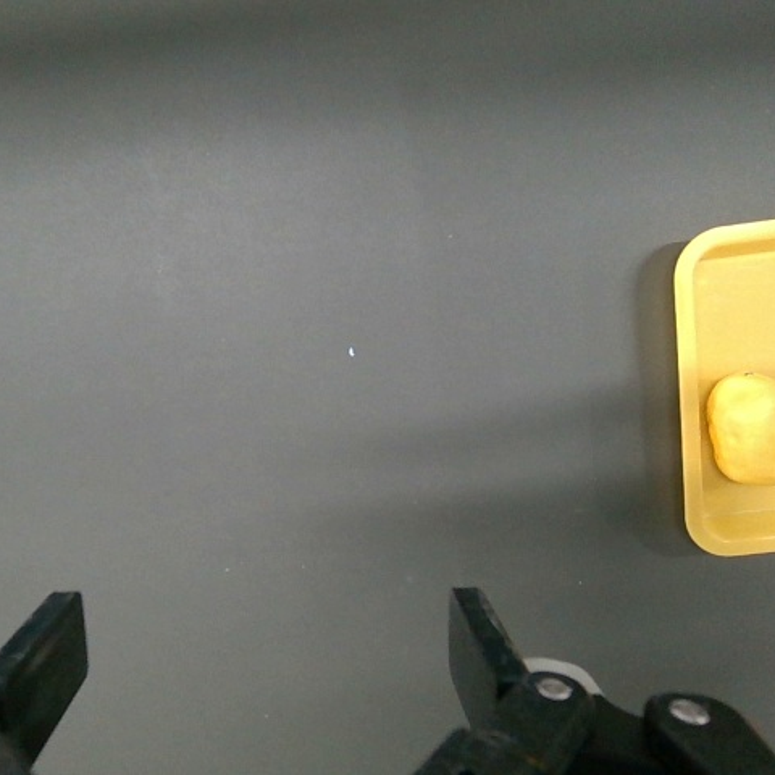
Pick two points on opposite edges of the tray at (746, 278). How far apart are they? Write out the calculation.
Actual size ≈ 26.3 cm
Opposite edges: (747, 225), (747, 552)
Size in pixels = 552 − 225 = 327 px
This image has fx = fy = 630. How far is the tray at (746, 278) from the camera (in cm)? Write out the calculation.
Distance = focal length × actual size ÷ size in pixels = 630 × 26.3 ÷ 327 = 50.7 cm
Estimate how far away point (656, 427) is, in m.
0.519
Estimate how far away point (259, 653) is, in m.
0.561
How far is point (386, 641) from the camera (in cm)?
55.5
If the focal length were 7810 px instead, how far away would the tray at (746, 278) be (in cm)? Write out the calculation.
Distance = focal length × actual size ÷ size in pixels = 7810 × 26.3 ÷ 327 = 628.1 cm
